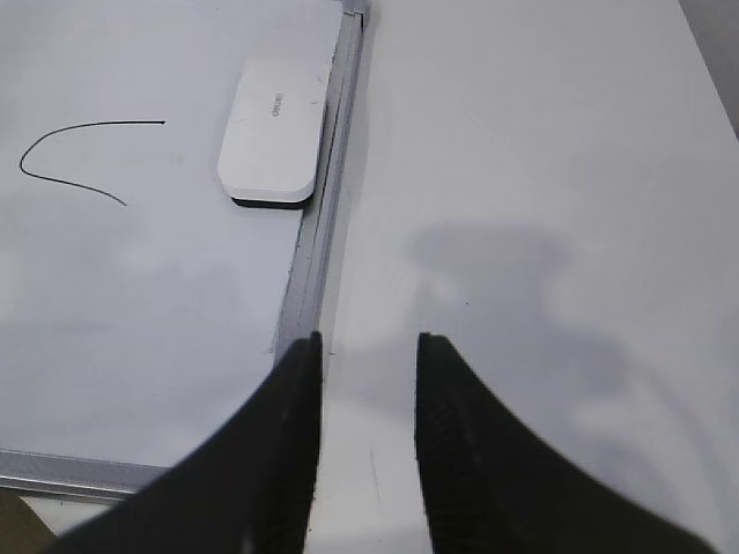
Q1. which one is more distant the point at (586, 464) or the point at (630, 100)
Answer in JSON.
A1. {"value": "point at (630, 100)"}

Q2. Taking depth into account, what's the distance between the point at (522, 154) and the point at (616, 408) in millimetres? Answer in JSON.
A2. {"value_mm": 194}

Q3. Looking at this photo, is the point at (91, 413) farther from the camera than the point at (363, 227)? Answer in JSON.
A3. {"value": false}

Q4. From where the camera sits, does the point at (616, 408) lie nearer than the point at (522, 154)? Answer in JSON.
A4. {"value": true}

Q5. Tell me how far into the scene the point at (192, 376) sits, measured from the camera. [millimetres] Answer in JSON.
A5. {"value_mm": 307}

